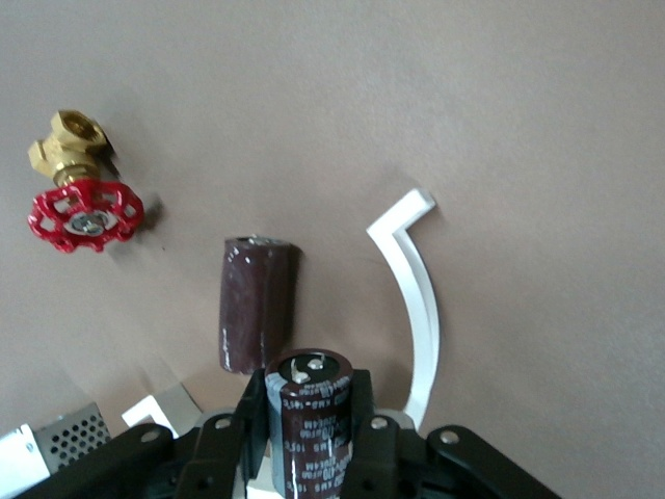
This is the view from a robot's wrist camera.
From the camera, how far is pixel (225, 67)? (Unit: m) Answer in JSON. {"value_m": 0.20}
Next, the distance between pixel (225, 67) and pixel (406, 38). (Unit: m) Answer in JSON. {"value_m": 0.09}
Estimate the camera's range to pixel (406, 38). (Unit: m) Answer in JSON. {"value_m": 0.17}
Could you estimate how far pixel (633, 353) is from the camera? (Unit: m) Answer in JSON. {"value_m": 0.15}
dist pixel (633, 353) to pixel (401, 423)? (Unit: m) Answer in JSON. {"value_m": 0.10}
